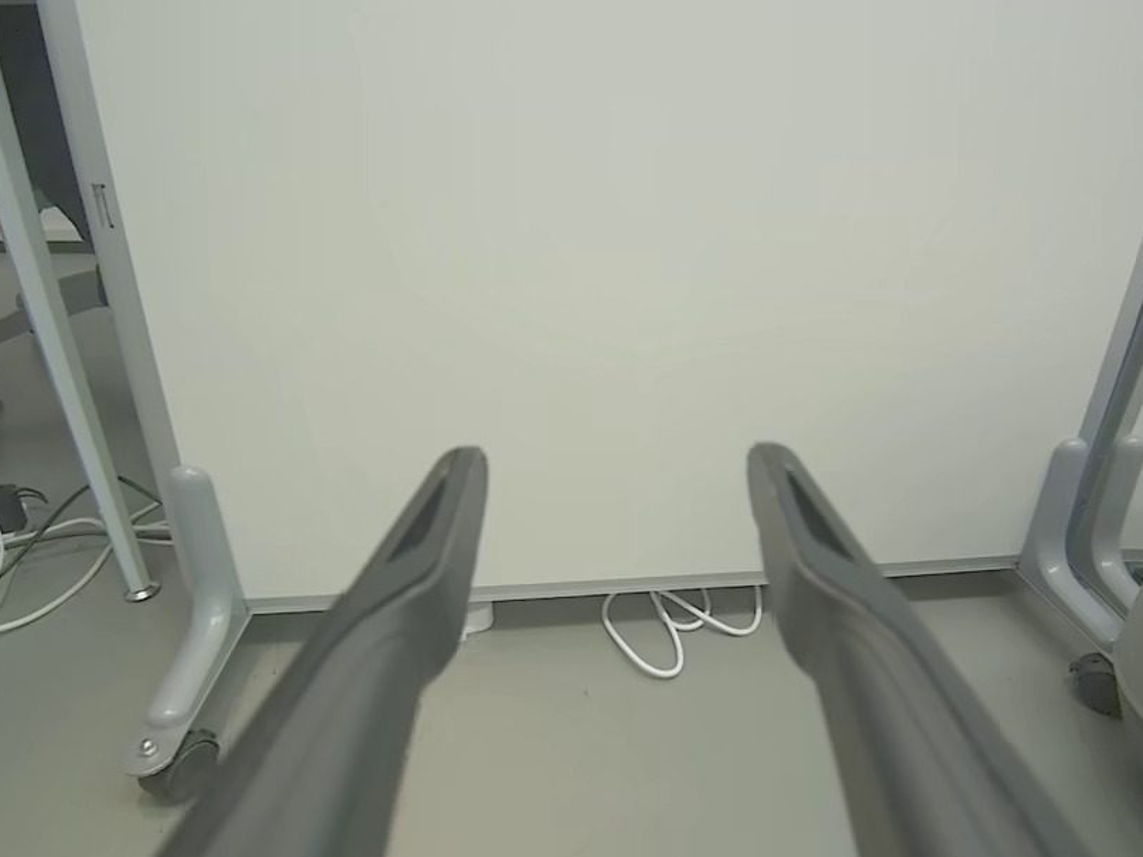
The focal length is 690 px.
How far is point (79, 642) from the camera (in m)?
0.782
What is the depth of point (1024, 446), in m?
0.783
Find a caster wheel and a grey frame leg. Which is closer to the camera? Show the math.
Caster wheel: at (176, 785), depth ~ 59.4 cm
Grey frame leg: at (201, 538), depth ~ 69.3 cm
Comparison: 59.4 < 69.3
Closer: caster wheel
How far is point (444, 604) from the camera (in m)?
0.084
